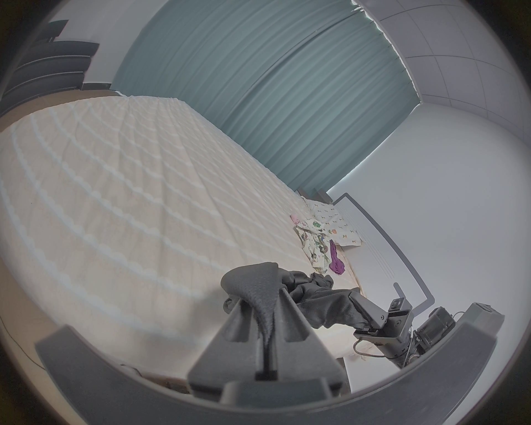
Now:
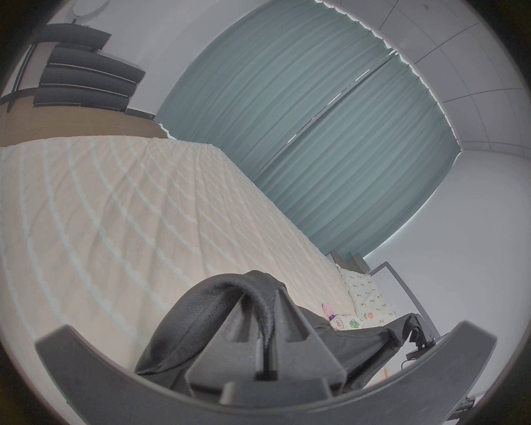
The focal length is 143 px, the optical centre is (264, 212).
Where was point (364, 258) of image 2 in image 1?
[327, 192]
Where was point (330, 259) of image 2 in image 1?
[297, 193]
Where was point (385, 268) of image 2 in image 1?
[345, 198]
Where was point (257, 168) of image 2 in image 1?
[222, 116]
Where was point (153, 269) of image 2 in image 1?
[164, 171]
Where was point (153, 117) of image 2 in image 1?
[109, 86]
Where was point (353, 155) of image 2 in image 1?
[311, 99]
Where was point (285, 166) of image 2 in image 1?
[248, 111]
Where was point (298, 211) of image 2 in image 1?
[265, 152]
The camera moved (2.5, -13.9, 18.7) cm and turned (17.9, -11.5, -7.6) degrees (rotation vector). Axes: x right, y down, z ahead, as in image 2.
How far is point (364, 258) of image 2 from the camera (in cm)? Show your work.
Match in image 1: (327, 192)
Lens distortion: too large to triangulate
Depth: about 153.5 cm
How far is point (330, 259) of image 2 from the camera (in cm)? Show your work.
Match in image 1: (297, 193)
Lens distortion: too large to triangulate
Depth: about 157.9 cm
